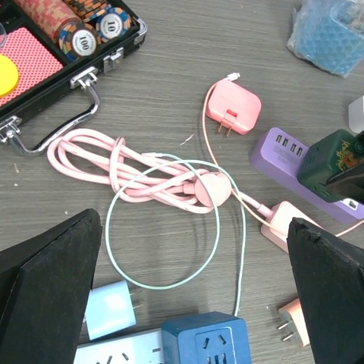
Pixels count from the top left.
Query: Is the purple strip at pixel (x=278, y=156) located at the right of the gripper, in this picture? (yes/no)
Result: Yes.
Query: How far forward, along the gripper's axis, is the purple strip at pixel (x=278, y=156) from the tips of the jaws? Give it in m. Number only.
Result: 0.199
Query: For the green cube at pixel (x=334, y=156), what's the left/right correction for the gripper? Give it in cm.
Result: 14.3 right
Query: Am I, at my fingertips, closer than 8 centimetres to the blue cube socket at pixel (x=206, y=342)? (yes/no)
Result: No.
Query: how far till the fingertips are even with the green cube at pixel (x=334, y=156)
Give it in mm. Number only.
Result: 161
